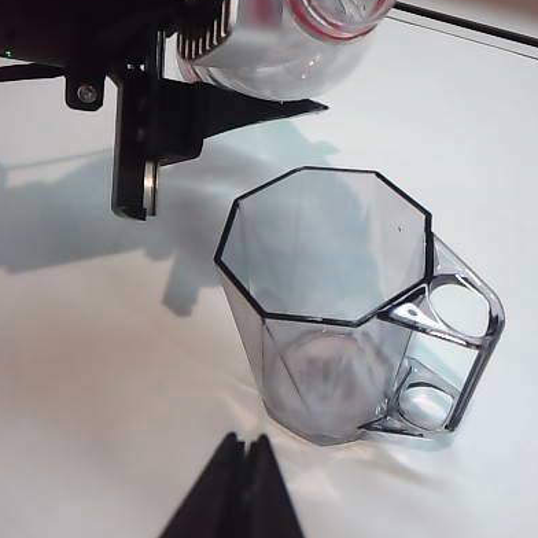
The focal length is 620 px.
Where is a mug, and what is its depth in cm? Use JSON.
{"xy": [328, 291], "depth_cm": 29.3}
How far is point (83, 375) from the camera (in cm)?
30.4
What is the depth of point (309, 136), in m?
0.428
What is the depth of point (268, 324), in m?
0.205
